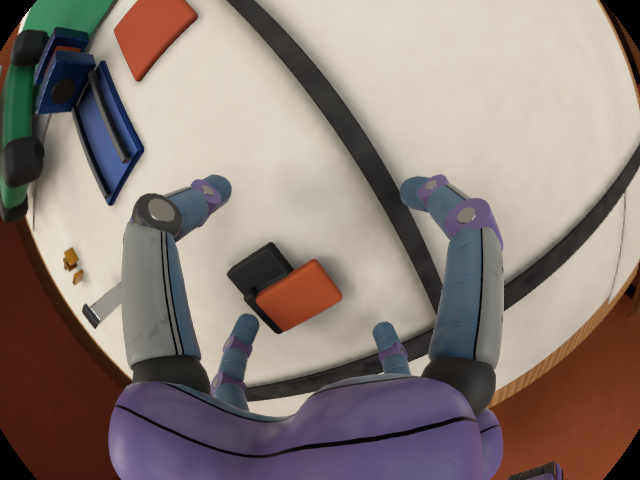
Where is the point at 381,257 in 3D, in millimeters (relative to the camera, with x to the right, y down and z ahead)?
(57, 16, 200)

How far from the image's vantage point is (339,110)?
0.144 meters

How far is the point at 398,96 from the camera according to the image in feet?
0.478

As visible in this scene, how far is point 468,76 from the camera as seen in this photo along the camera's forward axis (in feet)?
0.418

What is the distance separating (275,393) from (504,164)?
1.396 feet

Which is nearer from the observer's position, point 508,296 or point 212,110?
point 212,110

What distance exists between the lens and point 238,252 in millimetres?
212

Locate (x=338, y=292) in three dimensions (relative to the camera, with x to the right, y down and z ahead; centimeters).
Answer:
(1.7, 4.8, 20.0)

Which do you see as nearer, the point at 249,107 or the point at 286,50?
the point at 286,50

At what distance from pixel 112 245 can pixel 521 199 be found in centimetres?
52.6

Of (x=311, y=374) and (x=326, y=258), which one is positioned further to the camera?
(x=311, y=374)

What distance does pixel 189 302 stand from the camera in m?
0.249

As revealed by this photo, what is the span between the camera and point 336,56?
0.137 metres

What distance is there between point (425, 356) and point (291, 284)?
0.698 ft

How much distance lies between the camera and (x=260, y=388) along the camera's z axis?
0.962 feet

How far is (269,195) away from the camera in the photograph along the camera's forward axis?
0.616 ft

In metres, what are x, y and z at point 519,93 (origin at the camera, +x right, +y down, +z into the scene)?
(0.195, -0.143, 0.121)

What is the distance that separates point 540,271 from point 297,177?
0.301 metres

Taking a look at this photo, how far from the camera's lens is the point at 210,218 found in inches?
7.91

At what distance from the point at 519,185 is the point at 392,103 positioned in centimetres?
15.3

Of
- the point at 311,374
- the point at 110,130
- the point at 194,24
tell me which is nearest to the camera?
the point at 194,24

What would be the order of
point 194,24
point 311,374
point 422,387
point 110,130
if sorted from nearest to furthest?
point 422,387, point 194,24, point 110,130, point 311,374

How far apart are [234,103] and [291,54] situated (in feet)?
0.211
